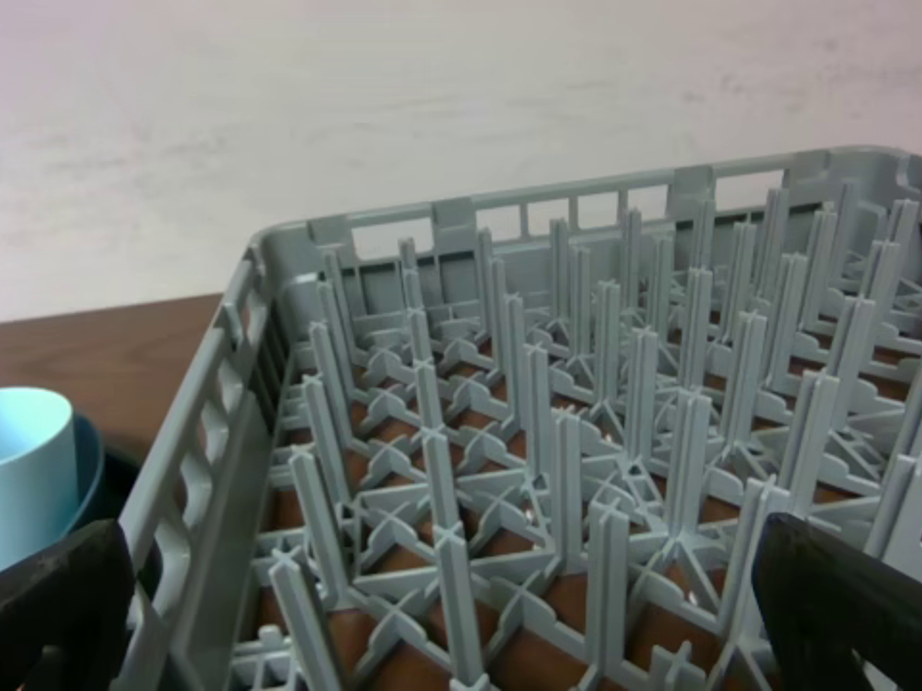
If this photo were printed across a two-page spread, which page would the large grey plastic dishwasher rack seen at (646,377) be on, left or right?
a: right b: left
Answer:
a
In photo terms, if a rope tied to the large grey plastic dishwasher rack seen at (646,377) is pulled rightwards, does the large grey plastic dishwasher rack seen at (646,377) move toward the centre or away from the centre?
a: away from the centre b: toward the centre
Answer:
a
